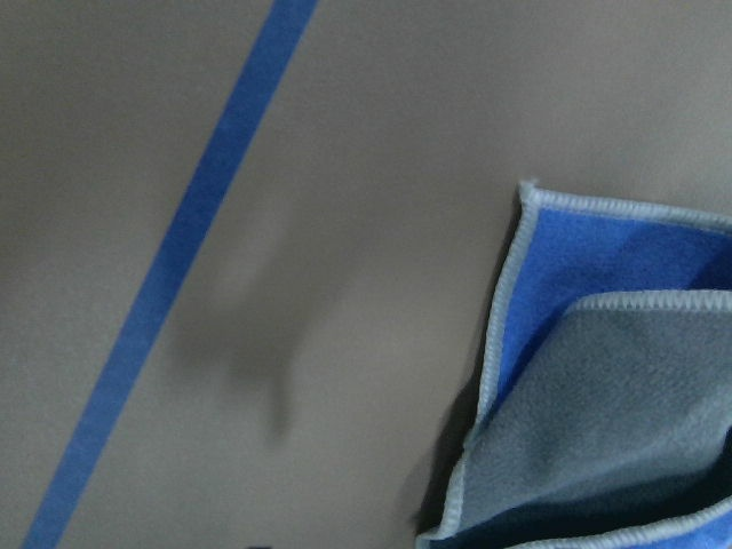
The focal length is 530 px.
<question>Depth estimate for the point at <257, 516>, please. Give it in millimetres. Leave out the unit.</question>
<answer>189</answer>
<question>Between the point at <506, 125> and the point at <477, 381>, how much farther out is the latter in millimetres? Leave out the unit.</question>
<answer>30</answer>
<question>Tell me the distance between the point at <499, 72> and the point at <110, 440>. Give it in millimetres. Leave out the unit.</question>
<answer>165</answer>
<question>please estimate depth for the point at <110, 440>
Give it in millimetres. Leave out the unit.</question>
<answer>166</answer>
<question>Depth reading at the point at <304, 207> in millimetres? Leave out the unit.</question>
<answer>157</answer>
